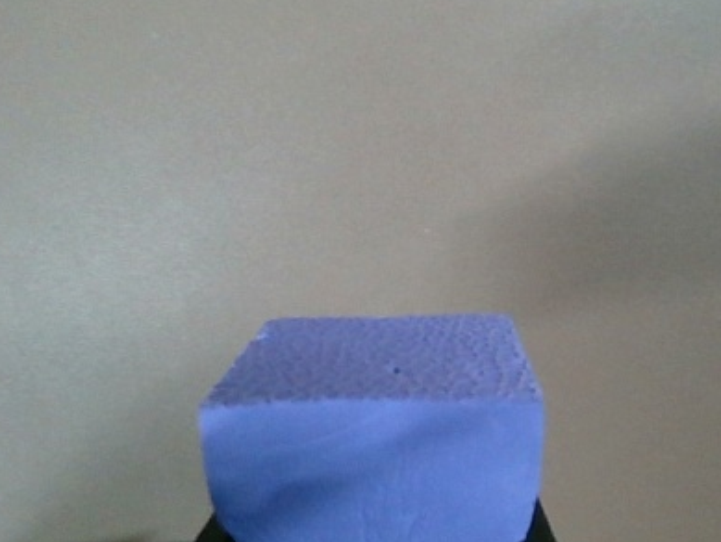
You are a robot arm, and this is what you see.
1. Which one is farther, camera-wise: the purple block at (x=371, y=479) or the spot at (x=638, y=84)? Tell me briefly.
The spot at (x=638, y=84) sits farther back.
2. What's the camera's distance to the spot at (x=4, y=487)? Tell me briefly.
Approximately 14.3 inches.
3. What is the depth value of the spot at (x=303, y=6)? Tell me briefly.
About 12.1 inches from the camera.
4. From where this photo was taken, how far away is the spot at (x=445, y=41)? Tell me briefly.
11.9 inches from the camera.
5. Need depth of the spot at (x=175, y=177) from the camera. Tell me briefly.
12.8 inches.
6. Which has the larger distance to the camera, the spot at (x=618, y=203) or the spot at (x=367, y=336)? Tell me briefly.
The spot at (x=618, y=203), it's more distant.
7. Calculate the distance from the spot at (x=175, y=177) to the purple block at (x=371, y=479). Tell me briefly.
It's about 9.1 inches.
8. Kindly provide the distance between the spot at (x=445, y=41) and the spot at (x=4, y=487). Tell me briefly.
Approximately 11.6 inches.
